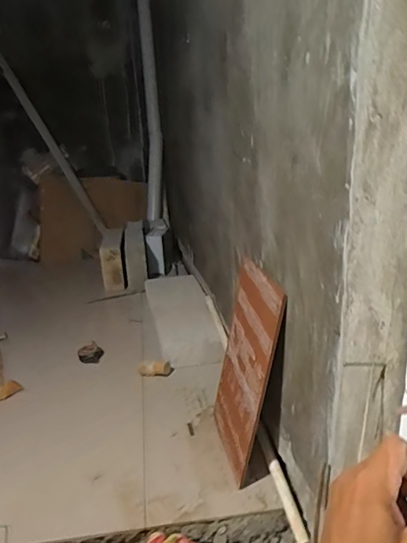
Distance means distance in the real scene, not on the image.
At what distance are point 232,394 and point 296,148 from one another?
21.71 inches

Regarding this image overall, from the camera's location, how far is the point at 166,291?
186.7 centimetres

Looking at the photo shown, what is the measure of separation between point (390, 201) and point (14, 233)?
2456 mm

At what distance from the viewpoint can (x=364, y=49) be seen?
0.468 meters

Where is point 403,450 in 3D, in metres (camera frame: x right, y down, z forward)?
(0.153, 0.137, 0.342)

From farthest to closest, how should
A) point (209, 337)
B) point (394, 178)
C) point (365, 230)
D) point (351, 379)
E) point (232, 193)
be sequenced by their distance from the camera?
1. point (209, 337)
2. point (232, 193)
3. point (351, 379)
4. point (365, 230)
5. point (394, 178)

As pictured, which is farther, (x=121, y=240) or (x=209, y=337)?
(x=121, y=240)

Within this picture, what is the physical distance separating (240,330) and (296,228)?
35.8 cm

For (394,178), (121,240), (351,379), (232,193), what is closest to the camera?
(394,178)

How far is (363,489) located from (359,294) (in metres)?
0.241

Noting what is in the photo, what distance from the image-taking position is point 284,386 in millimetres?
812

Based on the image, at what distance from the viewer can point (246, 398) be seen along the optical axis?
0.907 metres

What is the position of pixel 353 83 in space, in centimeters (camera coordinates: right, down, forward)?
(15.9, -19.8, 49.2)

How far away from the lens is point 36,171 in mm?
2565

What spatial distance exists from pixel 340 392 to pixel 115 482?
52.6 cm

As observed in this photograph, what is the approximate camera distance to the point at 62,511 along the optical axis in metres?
0.846

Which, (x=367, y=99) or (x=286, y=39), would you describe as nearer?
(x=367, y=99)

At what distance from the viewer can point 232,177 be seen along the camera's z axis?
42.59 inches

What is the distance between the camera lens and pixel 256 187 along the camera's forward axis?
911 mm

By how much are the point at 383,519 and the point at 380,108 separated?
0.365 metres

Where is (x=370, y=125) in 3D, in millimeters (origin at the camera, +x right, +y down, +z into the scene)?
(170, -149, 473)

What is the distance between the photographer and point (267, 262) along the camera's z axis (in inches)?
34.87

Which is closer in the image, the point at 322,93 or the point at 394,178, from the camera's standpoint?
the point at 394,178
